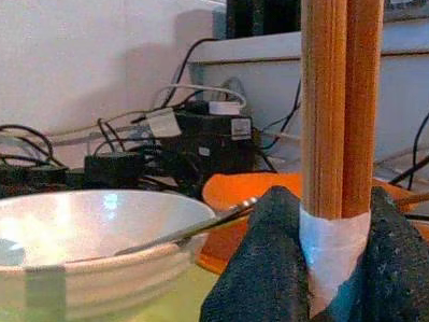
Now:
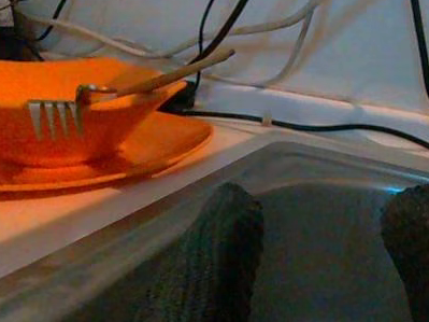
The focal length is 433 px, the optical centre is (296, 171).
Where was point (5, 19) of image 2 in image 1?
[245, 133]
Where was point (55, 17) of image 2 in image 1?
[282, 130]
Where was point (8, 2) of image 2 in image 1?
[248, 120]
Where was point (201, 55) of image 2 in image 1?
[416, 165]
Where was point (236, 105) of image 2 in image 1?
out of view
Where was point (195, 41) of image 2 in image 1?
[408, 151]
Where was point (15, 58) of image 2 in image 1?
[250, 163]
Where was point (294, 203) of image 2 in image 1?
out of view
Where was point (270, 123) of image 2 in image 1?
out of view
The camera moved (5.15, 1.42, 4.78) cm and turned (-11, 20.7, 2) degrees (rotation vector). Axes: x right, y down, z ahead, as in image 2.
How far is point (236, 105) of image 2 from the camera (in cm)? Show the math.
In image 1: out of view, so can't triangulate
Depth ~ 48.2 cm
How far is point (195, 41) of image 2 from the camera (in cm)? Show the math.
In image 1: (408, 151)
Lens distortion: small
With the camera's turn undone = (408, 151) rotated by (11, -20.7, -2) degrees = (247, 65)
Parallax in x = 247 - 195 = 52 px
Pixels from centre = 247 - 296 = -49 px
Depth = (focal length * move right - pixels from centre * move ahead) / parallax = (433 * 5.15 - (-49) * 4.78) / 52 = (2229.95 - (-234.22)) / 52 = 2464.17 / 52 = 47.4 cm
